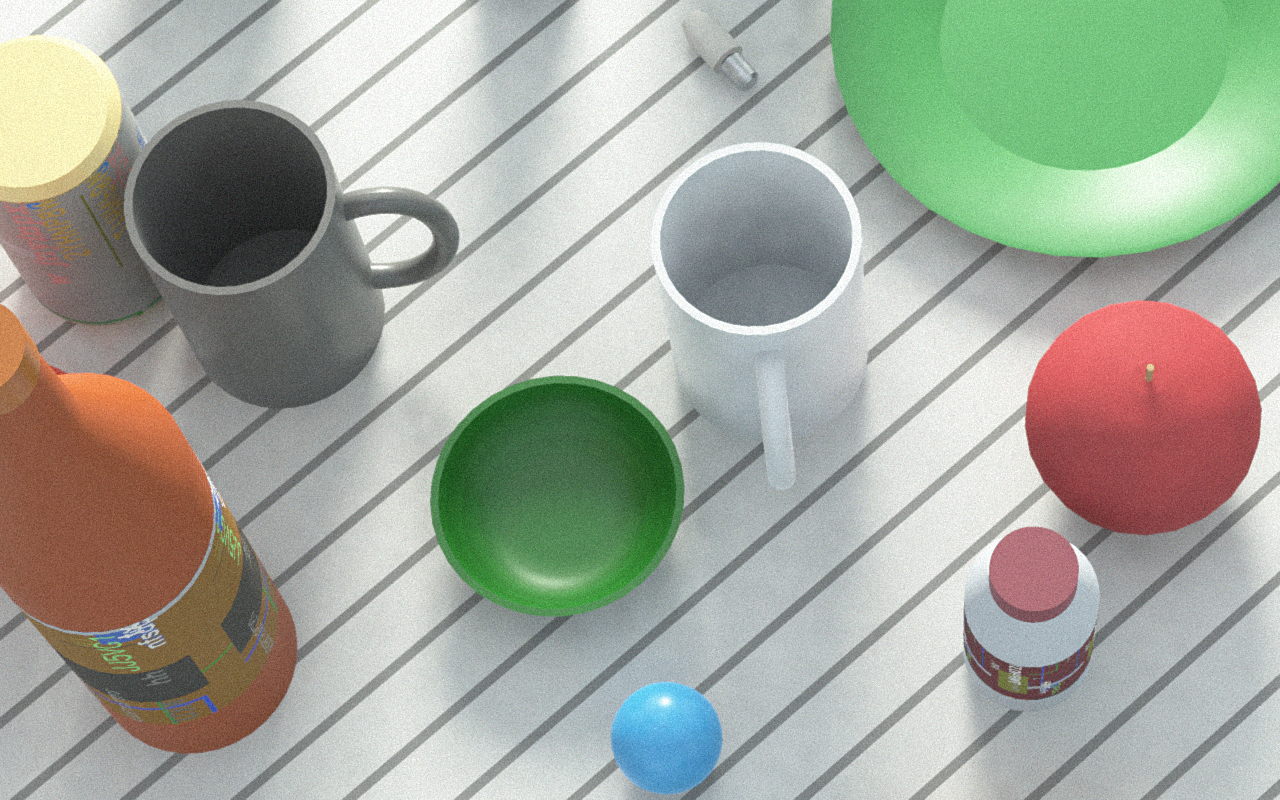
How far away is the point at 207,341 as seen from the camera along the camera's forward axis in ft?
3.928

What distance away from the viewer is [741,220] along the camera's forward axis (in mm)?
1209

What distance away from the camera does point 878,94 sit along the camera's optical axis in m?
1.259

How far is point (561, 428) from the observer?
48.29 inches

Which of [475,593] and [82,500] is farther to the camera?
[475,593]

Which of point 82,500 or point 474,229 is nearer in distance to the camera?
point 82,500

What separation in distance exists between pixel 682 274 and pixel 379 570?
0.157 metres

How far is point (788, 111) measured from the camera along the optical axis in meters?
1.276

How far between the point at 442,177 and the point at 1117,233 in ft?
0.857

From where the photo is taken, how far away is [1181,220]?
1.228 m

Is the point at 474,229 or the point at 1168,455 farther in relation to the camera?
the point at 474,229

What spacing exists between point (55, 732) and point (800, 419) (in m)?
0.297

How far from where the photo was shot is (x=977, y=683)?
3.874ft

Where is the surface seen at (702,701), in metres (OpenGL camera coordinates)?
(0.022, -0.106, -1.161)

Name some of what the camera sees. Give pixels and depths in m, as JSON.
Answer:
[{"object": "bowl", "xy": [557, 496], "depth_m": 1.222}, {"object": "can", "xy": [69, 182], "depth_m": 1.157}]

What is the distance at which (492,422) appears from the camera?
1219 mm

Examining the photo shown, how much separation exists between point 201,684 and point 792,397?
0.235m

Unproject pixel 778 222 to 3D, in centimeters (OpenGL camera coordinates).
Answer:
(5.1, 6.5, -121.1)
